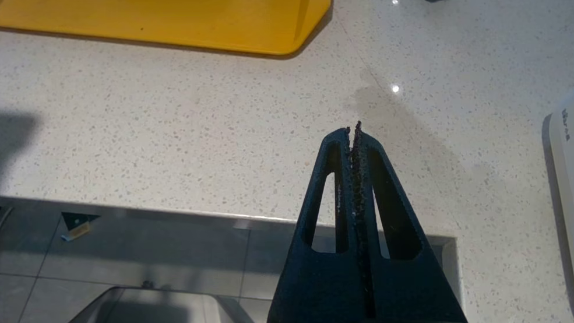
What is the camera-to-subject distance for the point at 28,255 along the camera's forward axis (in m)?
1.166

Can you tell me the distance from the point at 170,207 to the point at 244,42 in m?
0.205

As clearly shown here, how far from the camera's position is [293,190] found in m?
0.359

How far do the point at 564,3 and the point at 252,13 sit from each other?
39.9 cm

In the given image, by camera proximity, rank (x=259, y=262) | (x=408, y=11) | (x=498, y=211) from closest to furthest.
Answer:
(x=498, y=211), (x=408, y=11), (x=259, y=262)

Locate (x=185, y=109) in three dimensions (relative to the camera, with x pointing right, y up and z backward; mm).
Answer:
(-106, 55, -401)

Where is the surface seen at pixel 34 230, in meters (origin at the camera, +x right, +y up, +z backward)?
(-0.777, -0.213, -1.201)

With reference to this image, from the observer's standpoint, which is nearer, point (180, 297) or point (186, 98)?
point (186, 98)

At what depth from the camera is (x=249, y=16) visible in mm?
454

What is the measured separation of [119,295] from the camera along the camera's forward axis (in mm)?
1074

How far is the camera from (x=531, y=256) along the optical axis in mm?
327

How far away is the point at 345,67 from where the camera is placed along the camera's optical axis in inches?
16.44

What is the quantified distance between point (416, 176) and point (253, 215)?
6.38 inches

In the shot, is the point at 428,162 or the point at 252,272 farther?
the point at 252,272

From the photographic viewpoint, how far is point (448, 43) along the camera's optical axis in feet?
1.410

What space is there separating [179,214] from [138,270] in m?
0.891

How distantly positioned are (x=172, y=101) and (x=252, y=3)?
16.4 cm

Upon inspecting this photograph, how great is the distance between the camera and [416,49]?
42.7 centimetres

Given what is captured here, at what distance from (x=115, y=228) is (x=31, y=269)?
0.254m

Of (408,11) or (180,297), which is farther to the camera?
(180,297)

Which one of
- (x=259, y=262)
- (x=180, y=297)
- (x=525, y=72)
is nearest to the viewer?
(x=525, y=72)

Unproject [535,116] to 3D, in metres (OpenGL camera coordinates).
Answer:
(0.270, 0.049, -0.386)

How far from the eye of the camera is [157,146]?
1.256ft
